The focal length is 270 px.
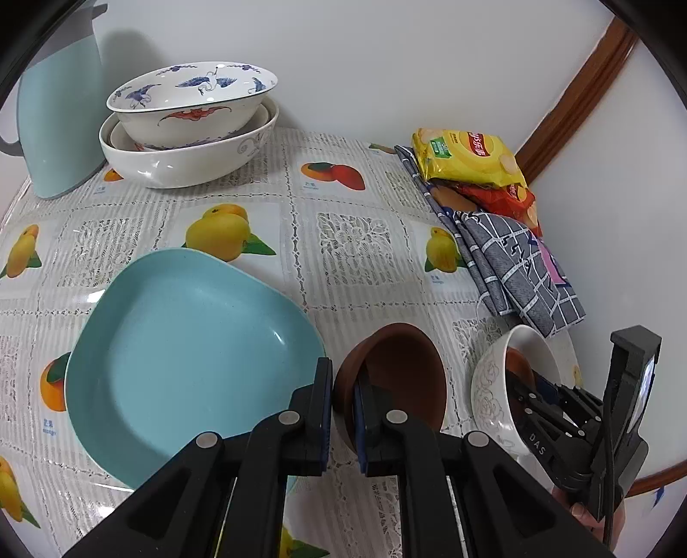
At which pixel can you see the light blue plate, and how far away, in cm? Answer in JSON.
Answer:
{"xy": [185, 357], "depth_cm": 13.5}

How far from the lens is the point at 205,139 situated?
184 millimetres

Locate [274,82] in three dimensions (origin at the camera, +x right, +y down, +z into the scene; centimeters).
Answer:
(-6.8, -19.9, 20.6)

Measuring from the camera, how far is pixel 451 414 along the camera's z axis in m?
0.20

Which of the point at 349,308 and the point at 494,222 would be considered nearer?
the point at 349,308

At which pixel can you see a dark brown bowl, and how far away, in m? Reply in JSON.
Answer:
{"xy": [398, 378], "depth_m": 0.127}

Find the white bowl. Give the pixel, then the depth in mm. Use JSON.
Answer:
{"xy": [491, 391], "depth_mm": 165}

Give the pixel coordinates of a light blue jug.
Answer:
(60, 128)

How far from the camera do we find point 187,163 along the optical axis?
0.568 ft

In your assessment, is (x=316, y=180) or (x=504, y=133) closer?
(x=316, y=180)

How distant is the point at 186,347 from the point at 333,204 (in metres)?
0.20

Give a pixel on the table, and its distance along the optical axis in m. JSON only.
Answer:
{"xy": [353, 240], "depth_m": 0.257}

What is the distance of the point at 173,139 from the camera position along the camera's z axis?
0.543 ft

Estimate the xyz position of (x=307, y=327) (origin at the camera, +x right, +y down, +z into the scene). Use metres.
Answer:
(-0.022, 0.029, 0.157)

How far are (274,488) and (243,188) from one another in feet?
0.85

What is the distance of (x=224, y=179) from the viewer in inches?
9.63

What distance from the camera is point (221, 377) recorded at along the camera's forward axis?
0.462 feet

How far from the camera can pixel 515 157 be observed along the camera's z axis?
20.06 inches

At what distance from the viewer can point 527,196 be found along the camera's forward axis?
38.9 centimetres

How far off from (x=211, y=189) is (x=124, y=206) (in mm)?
94

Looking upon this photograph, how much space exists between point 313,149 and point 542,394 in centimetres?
39.6

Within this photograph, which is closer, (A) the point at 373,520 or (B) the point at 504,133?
(A) the point at 373,520
